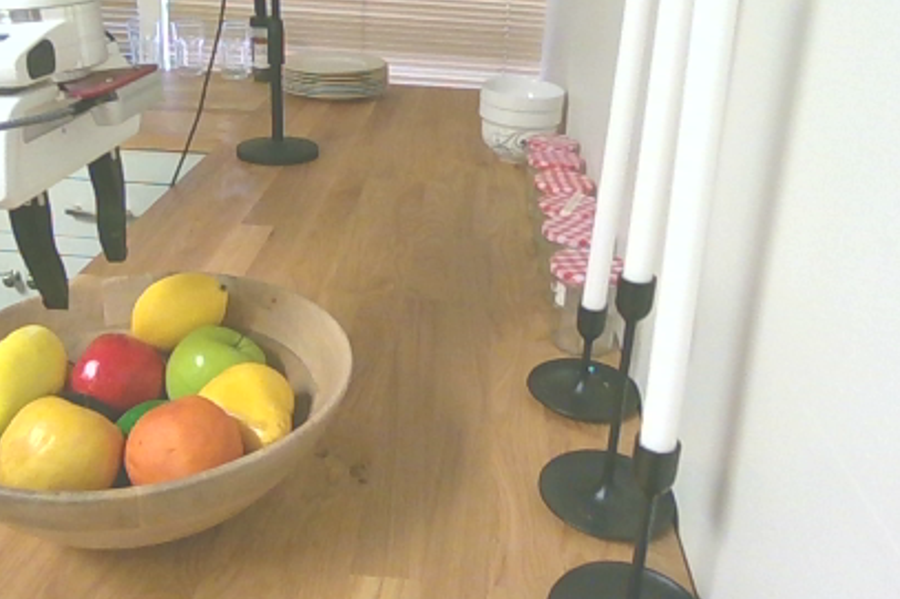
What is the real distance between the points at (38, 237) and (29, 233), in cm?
0.7
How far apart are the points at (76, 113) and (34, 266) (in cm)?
11.7
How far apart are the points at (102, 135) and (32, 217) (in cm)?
9.6
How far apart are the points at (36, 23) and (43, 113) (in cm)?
6.4
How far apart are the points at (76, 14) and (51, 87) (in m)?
0.05
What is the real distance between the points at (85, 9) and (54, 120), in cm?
8.3
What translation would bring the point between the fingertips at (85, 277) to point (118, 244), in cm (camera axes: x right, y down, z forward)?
1.6, -2.5, 3.1
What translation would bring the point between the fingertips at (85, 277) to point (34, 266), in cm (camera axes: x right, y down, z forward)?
-1.5, -1.4, -5.9
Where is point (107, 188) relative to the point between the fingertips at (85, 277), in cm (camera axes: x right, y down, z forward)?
1.2, -7.1, 1.6
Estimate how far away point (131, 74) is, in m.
0.73
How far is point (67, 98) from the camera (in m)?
0.64
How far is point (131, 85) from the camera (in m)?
0.73
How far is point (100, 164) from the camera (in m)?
0.71
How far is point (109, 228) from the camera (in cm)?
72.5
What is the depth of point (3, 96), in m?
0.56
